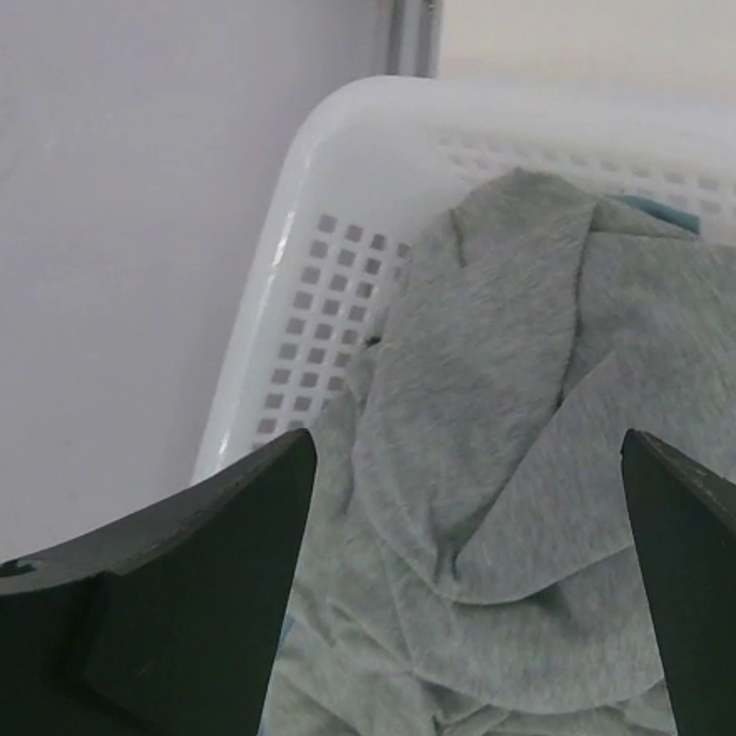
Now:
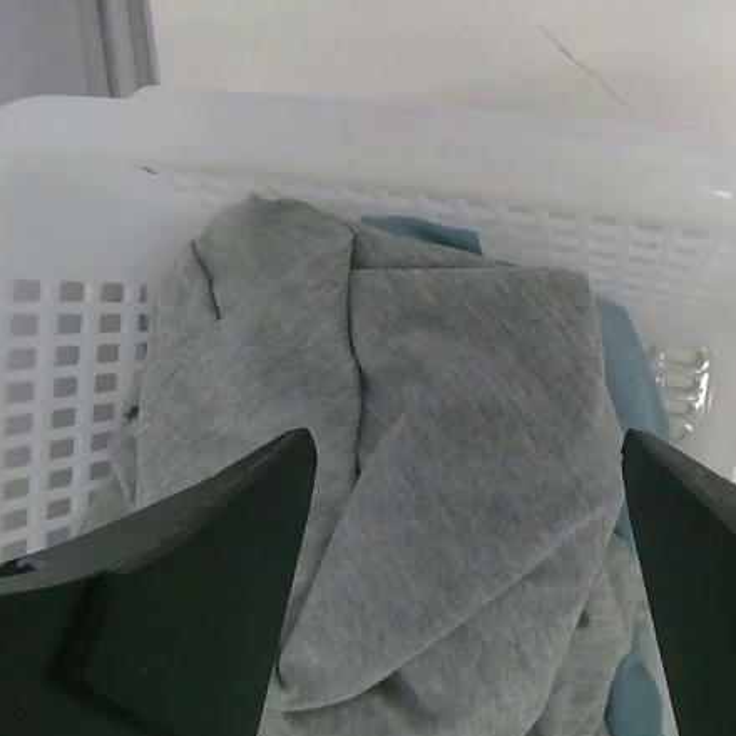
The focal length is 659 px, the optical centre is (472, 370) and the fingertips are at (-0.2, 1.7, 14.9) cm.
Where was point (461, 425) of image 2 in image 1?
[663, 365]
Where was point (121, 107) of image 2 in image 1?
[436, 86]
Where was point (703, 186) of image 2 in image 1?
out of view
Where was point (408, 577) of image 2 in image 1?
[589, 495]
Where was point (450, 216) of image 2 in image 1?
[680, 198]
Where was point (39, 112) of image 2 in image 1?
[375, 88]
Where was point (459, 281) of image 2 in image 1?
[679, 250]
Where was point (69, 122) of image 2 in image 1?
[395, 96]
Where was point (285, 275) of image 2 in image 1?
[531, 230]
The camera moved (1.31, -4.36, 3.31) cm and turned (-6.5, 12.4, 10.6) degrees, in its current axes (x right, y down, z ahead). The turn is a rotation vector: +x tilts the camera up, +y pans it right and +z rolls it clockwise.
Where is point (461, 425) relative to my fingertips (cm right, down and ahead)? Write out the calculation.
In image 1: (663, 365)
Lens distortion: small
Without the rotation = (663, 365) rotated by (6.5, -12.4, -10.6) degrees = (506, 270)
Shift in y = 270 - 425 = -155 px
Pixels from centre = 270 - 370 = -100 px
Depth = (focal length × move down - pixels from centre × move ahead) / shift = (659 × (-4.36) - (-100) × 3.31) / (-155) = (-2873.24 - (-331)) / (-155) = -2542.24 / (-155) = 16.4 cm
Right of the camera = (x - centre x) × depth / focal length = (461 - 472) × 16.4 / 659 = -0.3 cm
Down from the camera = (y - centre y) × depth / focal length = (425 - 370) × 16.4 / 659 = 1.4 cm
From the fingertips = (right, down, depth) - fingertips = (-0.3, 1.4, 16.4) - (-0.2, 1.7, 14.9) = (-0.1, -0.3, 1.5) cm
Between the fingers? maybe
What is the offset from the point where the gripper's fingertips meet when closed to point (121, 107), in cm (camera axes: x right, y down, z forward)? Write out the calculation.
In image 1: (436, 86)
Lens distortion: small
Without the rotation = (436, 86) rotated by (6.5, -12.4, -10.6) degrees = (217, 3)
Shift in y = 3 - 107 = -104 px
Pixels from centre = 3 - 370 = -367 px
Depth = (focal length × move down - pixels from centre × move ahead) / shift = (659 × (-4.36) - (-367) × 3.31) / (-104) = (-2873.24 - (-1214.77)) / (-104) = -1658.47 / (-104) = 15.9 cm
Right of the camera = (x - centre x) × depth / focal length = (121 - 472) × 15.9 / 659 = -8.5 cm
Down from the camera = (y - centre y) × depth / focal length = (107 - 370) × 15.9 / 659 = -6.3 cm
From the fingertips = (right, down, depth) - fingertips = (-8.5, -6.3, 15.9) - (-0.2, 1.7, 14.9) = (-8.3, -8.0, 1.0) cm
Between the fingers? no
